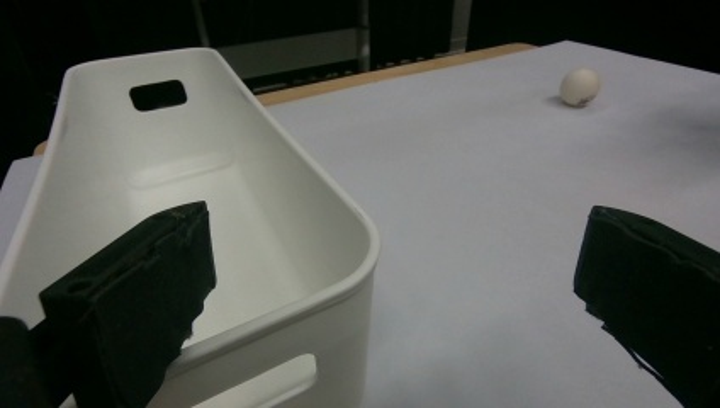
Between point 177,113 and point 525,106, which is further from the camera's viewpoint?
point 525,106

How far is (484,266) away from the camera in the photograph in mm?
229

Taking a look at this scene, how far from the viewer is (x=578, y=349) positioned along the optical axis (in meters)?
0.183

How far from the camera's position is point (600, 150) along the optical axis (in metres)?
0.342

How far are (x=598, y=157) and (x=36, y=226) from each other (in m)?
0.388

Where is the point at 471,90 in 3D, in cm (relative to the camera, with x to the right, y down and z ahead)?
(14.1, -14.4, 46.8)

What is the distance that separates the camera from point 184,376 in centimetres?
7.3

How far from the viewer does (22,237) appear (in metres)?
0.110

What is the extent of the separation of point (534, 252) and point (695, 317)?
184 mm

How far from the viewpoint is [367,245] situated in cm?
11.2

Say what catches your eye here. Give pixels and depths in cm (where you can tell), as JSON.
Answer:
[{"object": "bin", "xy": [213, 196]}, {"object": "ball", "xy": [579, 85], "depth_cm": 40.2}]

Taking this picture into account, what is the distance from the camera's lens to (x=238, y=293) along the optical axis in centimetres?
21.5

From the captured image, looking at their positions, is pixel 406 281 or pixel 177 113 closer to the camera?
pixel 406 281

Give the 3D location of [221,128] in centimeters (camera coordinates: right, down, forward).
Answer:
(-11.9, -6.5, 31.5)

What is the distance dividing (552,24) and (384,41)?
119.9 centimetres

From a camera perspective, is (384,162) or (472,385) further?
(384,162)

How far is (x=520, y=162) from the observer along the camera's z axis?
0.327 metres
